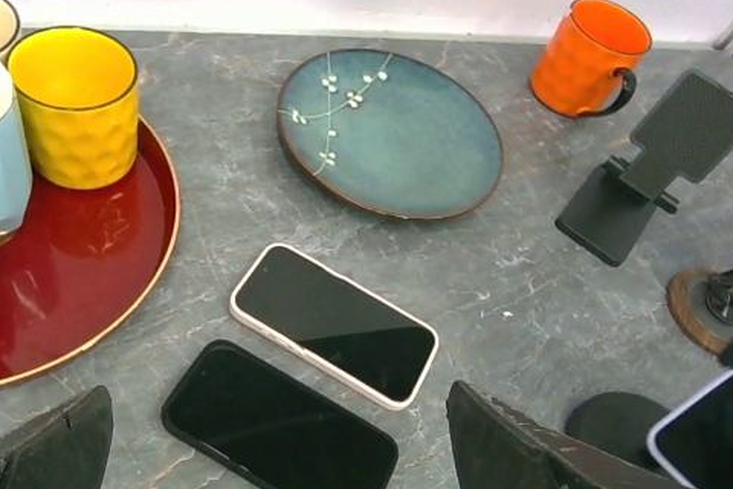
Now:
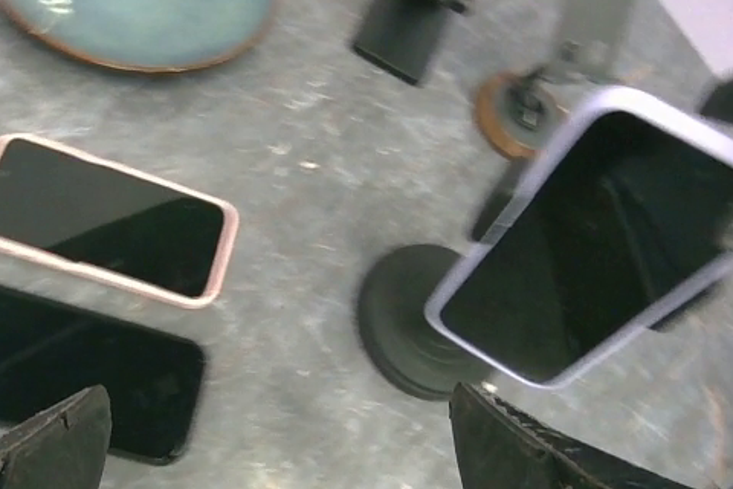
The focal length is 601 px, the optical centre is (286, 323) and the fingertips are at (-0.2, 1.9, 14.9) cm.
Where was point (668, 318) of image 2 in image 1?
out of view
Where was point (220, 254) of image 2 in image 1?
[420, 370]
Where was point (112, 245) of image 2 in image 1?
[334, 341]
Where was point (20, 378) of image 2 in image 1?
[245, 428]
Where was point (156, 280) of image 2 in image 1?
[365, 378]
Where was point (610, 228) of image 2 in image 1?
out of view
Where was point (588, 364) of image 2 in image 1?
out of view
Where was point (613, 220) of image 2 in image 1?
out of view
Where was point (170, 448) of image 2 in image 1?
out of view
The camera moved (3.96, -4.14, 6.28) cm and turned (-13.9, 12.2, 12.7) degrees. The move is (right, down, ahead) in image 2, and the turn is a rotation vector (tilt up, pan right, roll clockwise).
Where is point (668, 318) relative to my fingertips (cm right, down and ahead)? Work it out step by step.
Same point in image 1: out of view, so can't triangulate
Estimated depth ≈ 24.1 cm
Right of the camera ≈ 15.5 cm
Down from the camera ≈ -0.2 cm
Offset = (right, down, depth) - fingertips = (15.5, -0.2, 24.1) - (-0.2, 1.9, 14.9) = (15.7, -2.1, 9.2) cm
Would closing now pinch that exact spot? no
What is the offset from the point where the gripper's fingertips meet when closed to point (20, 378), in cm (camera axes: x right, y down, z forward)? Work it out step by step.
Same point in image 1: (245, 428)
Lens distortion: small
With the camera's turn undone = (245, 428) rotated by (13.9, -12.2, -12.7) degrees = (123, 304)
Disparity in x = 123 - 20 = 103 px
Pixels from centre = 123 - 286 = -163 px
Depth = (focal length · move right - pixels from centre · move ahead) / disparity = (601 · 3.96 - (-163) · 6.28) / 103 = (2379.96 - (-1023.64)) / 103 = 3403.6 / 103 = 33.0 cm
Right of the camera = (x - centre x) · depth / focal length = (20 - 286) · 33.0 / 601 = -14.6 cm
Down from the camera = (y - centre y) · depth / focal length = (378 - 323) · 33.0 / 601 = 3.0 cm
Offset = (right, down, depth) - fingertips = (-14.6, 3.0, 33.0) - (-0.2, 1.9, 14.9) = (-14.4, 1.1, 18.1) cm
Would closing now pinch that exact spot? no
